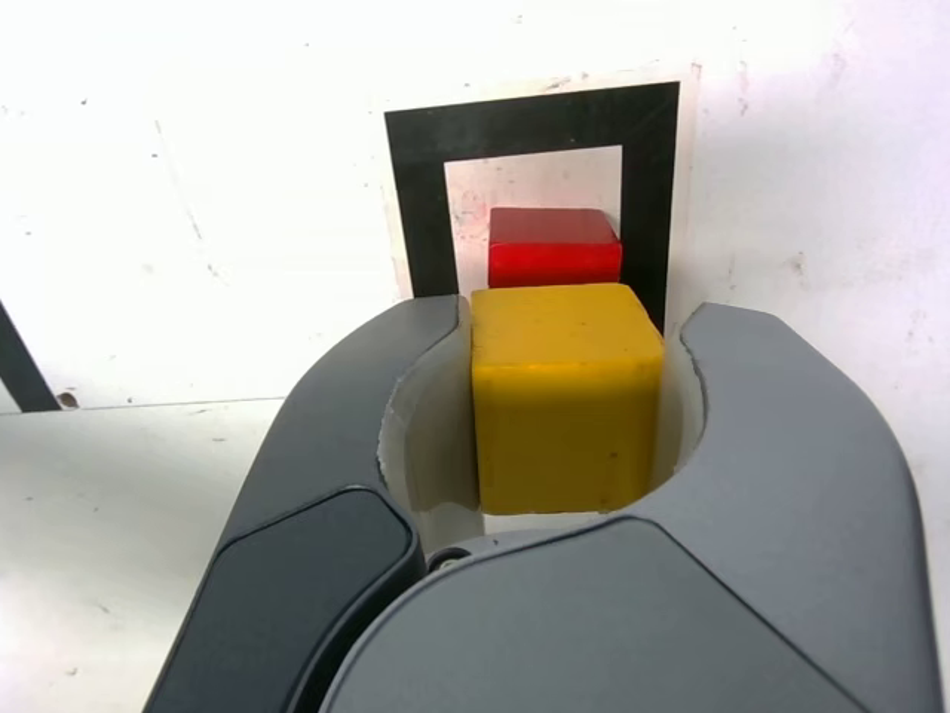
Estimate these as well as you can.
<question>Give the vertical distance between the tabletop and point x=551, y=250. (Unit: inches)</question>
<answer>Its height is 1.6 in.</answer>
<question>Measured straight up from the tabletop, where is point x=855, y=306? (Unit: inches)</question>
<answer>Its height is 0.0 in.</answer>
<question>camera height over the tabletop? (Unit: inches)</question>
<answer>It's 8.2 in up.</answer>
